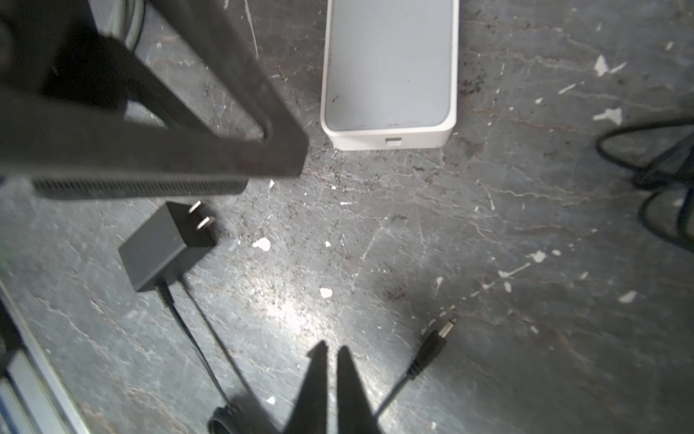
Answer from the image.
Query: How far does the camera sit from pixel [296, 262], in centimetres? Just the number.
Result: 15.5
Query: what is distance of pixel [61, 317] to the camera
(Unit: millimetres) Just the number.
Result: 209
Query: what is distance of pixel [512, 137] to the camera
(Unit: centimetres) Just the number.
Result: 12.9
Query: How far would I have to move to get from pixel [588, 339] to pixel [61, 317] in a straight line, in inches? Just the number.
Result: 14.5
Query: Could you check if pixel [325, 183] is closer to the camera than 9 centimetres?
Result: no
